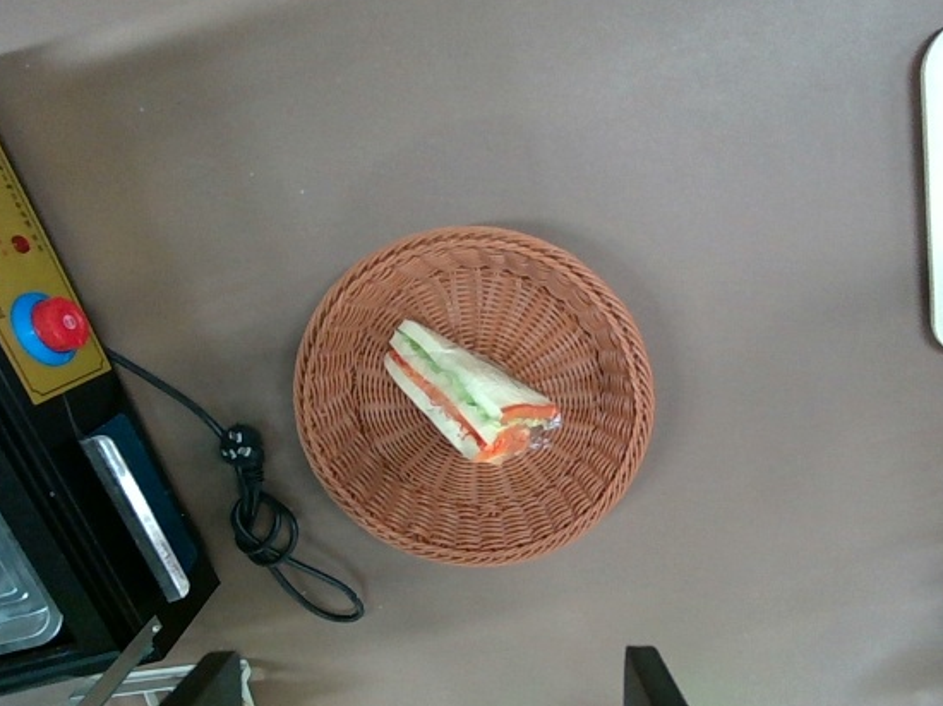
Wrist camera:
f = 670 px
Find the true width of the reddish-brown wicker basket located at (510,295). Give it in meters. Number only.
0.294
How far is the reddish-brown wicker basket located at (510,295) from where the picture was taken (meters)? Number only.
0.559
